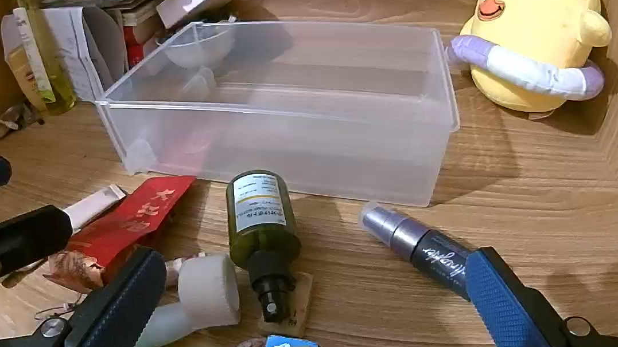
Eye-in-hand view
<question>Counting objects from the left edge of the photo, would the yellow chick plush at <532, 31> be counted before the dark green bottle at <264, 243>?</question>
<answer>No</answer>
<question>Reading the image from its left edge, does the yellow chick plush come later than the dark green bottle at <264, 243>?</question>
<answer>Yes</answer>
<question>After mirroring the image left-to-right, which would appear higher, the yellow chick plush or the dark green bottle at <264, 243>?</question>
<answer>The yellow chick plush</answer>
